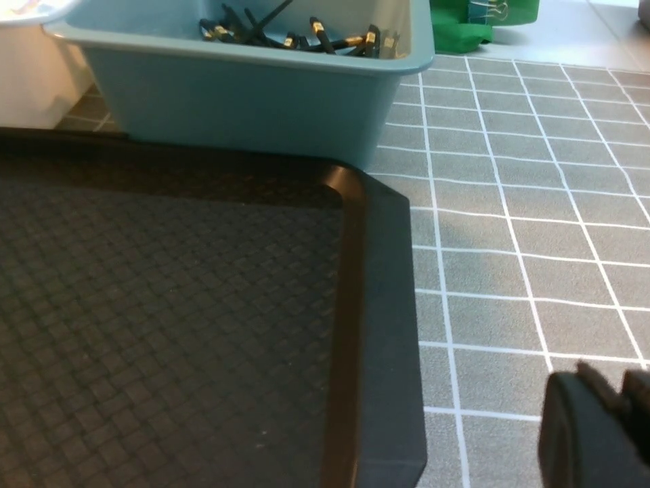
Camera-to-pixel (70, 255) range? -> Seen from the camera, pixel (70, 255) lies at a depth of 339 mm.
Distance, pixel (441, 340) to pixel (31, 141)? -> distance from pixel (441, 340) to pixel (31, 141) is roughly 291 mm
What distance is pixel (431, 378) from the camera at? -> Pixel (431, 378) appears at a camera distance of 290 mm.
Find the depth of pixel (441, 340). -> The distance from the camera to pixel (441, 340) comes out to 308 mm.
